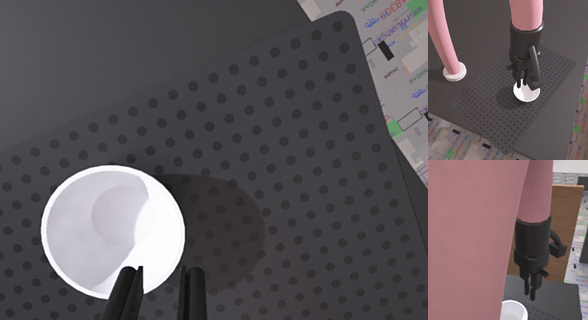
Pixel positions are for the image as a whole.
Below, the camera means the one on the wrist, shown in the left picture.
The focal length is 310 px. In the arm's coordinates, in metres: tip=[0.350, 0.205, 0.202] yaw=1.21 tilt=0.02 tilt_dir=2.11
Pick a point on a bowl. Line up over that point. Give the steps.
Bowl: at (111, 229)
Spot straight below the gripper: (177, 180)
Error right in the picture: about -0.050 m
Error up in the picture: about -0.038 m
Picture right, in the arm's axes = (cos(yaw), sin(yaw)) = (cos(1.21), sin(1.21)) = (0.353, 0.936)
Picture up, in the arm's axes = (-sin(yaw), cos(yaw)) = (-0.936, 0.353)
Move = error right * picture right + error up * picture up = -0.050 * (0.353, 0.936) + (-0.038) * (-0.936, 0.353) = (0.018, -0.060) m
Target = tip + move = (0.350, 0.205) + (0.018, -0.060) = (0.368, 0.145) m
Length of the move = sqrt(0.018^2 + (-0.060)^2) = 0.063 m
Lined up already (within 0.02 m)? 0.063 >= 0.02, so no
